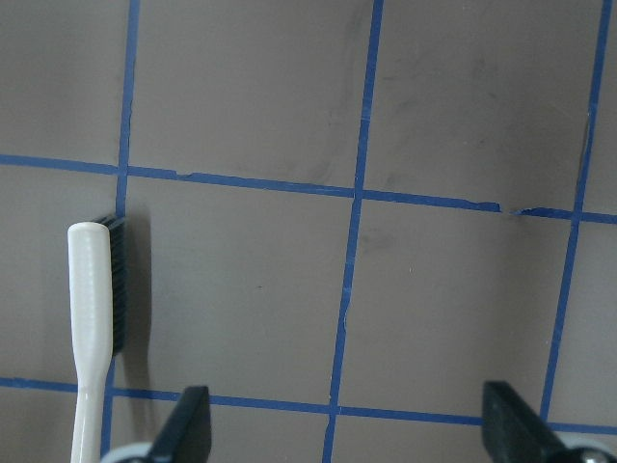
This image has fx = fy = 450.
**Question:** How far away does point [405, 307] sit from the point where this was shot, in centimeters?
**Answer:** about 48.1 cm

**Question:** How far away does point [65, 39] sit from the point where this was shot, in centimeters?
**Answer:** about 43.9 cm

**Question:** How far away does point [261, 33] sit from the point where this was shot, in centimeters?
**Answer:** about 44.7 cm

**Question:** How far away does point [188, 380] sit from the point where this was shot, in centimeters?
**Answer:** about 48.1 cm

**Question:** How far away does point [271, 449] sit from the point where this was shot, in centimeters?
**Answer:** about 49.2 cm

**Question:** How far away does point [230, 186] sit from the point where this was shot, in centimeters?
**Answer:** about 46.2 cm

